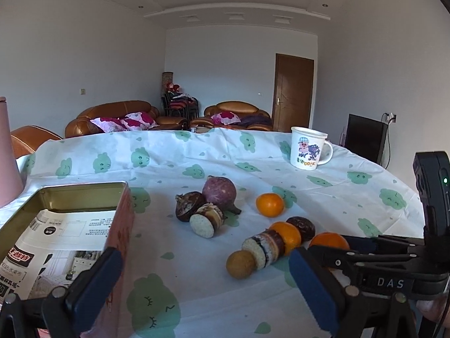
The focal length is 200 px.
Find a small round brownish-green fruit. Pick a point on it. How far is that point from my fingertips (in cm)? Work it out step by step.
Where the fingertips would meet: pixel (205, 244), depth ≈ 13.1 cm
Small round brownish-green fruit: pixel (241, 265), depth ≈ 16.8 cm
Ahead = object depth - fingertip depth = 16.8 - 13.1 = 3.7 cm
Right of the fingertips ≈ 3.2 cm
Down from the fingertips ≈ 3.1 cm
Total distance = √(ahead² + right² + down²) = √(3.7² + 3.2² + 3.1²) = 5.8 cm
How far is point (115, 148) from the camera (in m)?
0.444
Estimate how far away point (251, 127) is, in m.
3.431
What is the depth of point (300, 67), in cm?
345.4
